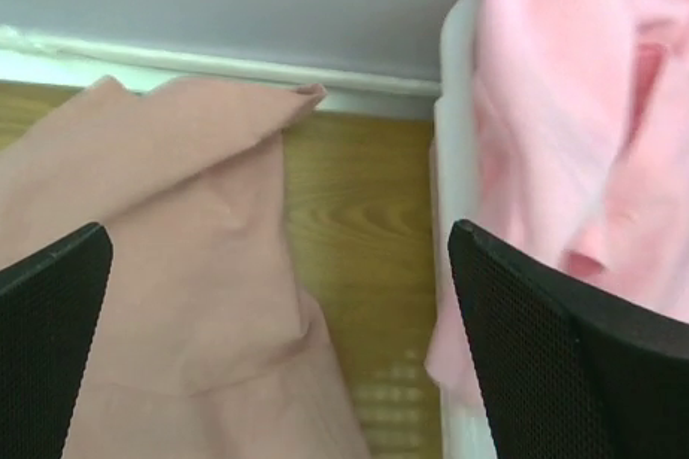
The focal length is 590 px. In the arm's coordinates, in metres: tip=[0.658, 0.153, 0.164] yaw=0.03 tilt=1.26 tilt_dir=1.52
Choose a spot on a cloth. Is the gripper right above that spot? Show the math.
Cloth: pixel (214, 409)
Where the gripper would land: (218, 312)
Error right in the picture ≈ 0.000 m
Error up in the picture ≈ -0.044 m
Picture right, in the arm's axes = (cos(yaw), sin(yaw)) = (cos(0.03), sin(0.03)) = (1.000, 0.030)
Picture up, in the arm's axes = (-sin(yaw), cos(yaw)) = (-0.030, 1.000)
Move = error right * picture right + error up * picture up = 0.000 * (1.000, 0.030) + (-0.044) * (-0.030, 1.000) = (0.001, -0.044) m
New position = tip + move = (0.658, 0.153) + (0.001, -0.044) = (0.659, 0.109) m
Distance to move = sqrt(0.001^2 + (-0.044)^2) = 0.044 m
Lined up (within 0.02 m)? 0.044 >= 0.02, so no
